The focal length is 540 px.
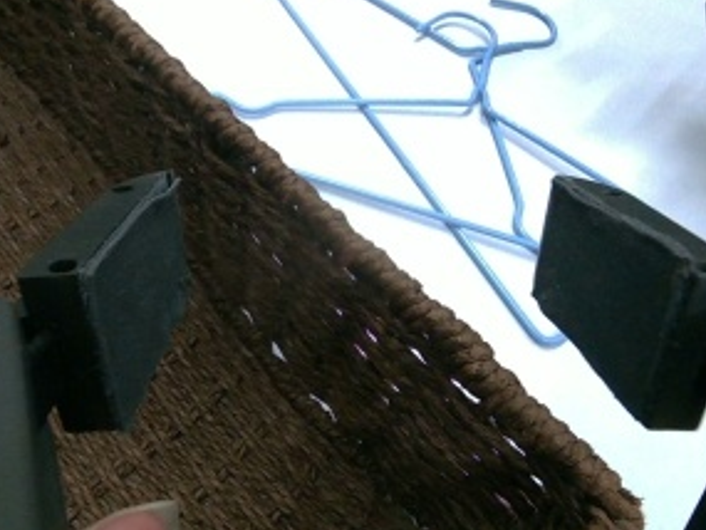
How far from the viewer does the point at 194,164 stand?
183 millimetres

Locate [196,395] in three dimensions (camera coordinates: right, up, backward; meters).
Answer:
(-0.066, -0.055, -0.223)

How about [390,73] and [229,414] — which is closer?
[229,414]

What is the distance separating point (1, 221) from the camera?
24.7 centimetres

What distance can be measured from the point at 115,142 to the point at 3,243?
0.070 meters

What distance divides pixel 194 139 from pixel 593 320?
0.129m

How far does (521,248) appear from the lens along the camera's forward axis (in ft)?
1.003

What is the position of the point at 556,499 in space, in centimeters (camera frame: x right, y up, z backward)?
(4.7, -5.5, -12.8)

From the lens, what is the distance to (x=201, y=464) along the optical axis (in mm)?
210

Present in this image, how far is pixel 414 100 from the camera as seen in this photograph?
1.149 ft

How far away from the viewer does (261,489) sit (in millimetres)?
210

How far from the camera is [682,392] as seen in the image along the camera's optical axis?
0.083m

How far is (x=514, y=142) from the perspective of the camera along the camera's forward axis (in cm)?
35.1

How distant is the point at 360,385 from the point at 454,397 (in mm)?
47

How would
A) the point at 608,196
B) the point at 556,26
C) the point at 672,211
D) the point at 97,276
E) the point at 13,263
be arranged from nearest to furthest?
1. the point at 97,276
2. the point at 608,196
3. the point at 13,263
4. the point at 672,211
5. the point at 556,26

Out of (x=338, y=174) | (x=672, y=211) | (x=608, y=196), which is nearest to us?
(x=608, y=196)

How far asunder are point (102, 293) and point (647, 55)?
0.483 m

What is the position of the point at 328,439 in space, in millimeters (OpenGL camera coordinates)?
(-11, -73, -225)

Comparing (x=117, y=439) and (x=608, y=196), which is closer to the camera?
(x=608, y=196)

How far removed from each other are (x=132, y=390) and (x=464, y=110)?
0.318 metres

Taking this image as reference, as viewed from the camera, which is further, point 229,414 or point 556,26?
point 556,26

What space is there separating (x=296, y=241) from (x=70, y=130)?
19.3cm

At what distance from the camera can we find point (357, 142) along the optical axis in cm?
32.3
